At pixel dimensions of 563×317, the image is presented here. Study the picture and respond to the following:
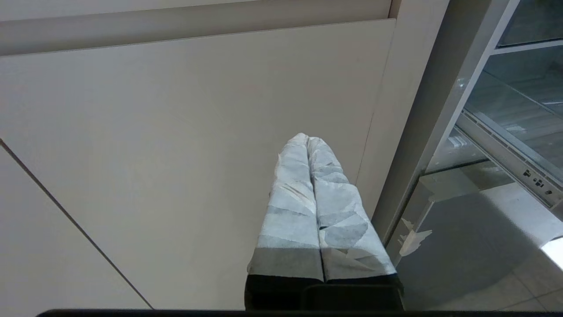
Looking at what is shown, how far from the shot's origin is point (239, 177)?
0.46m

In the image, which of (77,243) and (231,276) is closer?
(77,243)

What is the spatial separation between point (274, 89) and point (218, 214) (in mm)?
249

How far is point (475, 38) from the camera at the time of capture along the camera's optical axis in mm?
368

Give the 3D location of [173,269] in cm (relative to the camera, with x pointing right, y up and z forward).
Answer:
(-21.6, -21.8, 57.6)

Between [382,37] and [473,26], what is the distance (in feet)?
0.39

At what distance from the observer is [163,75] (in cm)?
31.5

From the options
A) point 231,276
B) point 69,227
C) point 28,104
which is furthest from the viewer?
point 231,276

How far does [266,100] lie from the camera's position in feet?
1.22

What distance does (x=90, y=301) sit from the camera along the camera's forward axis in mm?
561

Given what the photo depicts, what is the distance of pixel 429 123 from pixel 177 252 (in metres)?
0.51

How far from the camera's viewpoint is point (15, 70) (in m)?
0.28

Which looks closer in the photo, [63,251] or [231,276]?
[63,251]

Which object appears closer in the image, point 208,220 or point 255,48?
point 255,48

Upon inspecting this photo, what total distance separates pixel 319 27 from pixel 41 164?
37.0 centimetres

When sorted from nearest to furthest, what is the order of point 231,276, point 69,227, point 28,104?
1. point 28,104
2. point 69,227
3. point 231,276

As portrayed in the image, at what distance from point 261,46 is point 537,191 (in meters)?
0.45

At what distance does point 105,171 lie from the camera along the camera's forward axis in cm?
37.4

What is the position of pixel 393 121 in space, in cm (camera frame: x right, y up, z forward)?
(18.7, 6.6, 47.3)

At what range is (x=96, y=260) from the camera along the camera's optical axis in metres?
0.49

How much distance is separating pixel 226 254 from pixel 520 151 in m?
0.55

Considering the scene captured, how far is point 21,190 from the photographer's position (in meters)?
0.36

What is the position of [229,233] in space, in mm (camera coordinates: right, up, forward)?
(-96, -136, 545)
